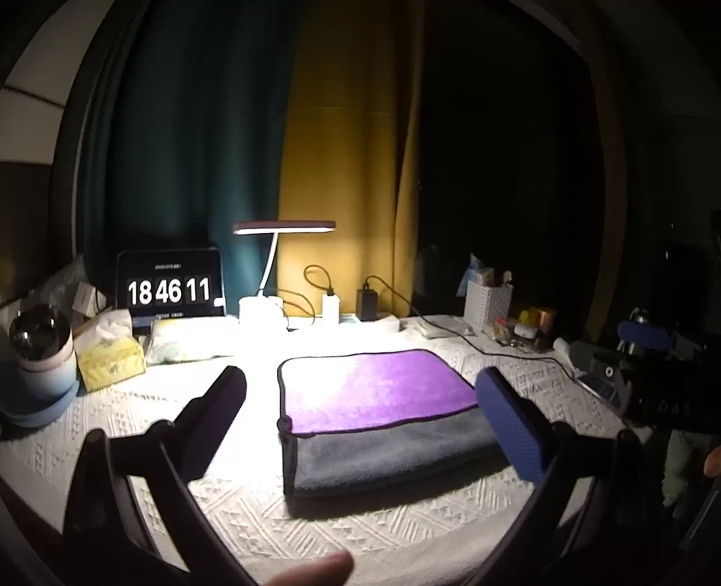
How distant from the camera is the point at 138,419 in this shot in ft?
0.80

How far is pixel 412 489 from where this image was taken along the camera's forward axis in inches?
8.92

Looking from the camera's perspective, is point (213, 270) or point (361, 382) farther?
point (213, 270)

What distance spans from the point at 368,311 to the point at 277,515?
0.47 metres

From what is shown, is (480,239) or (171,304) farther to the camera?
(480,239)

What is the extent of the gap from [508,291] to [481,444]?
18.91 inches

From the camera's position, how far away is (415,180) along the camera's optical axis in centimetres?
56.9

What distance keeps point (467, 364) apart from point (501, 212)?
510mm

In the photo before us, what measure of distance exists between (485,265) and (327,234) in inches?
17.89

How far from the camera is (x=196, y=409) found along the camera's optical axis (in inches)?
2.76

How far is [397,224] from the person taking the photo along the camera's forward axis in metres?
0.61

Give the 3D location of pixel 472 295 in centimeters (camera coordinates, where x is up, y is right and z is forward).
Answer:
(-1.1, 29.6, 68.5)

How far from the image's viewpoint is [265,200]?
0.55 m

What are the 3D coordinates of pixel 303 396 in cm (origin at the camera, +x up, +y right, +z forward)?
(-15.0, -8.0, 36.9)

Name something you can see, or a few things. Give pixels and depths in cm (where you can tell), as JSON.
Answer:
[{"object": "lit desk lamp", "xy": [285, 226], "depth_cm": 37.6}, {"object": "tissue box", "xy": [110, 360]}, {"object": "white textured tablecloth", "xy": [342, 531]}, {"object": "clock screen", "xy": [168, 288], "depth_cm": 47.5}]

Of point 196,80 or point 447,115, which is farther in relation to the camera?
point 447,115

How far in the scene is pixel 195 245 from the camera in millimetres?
537

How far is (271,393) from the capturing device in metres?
0.37
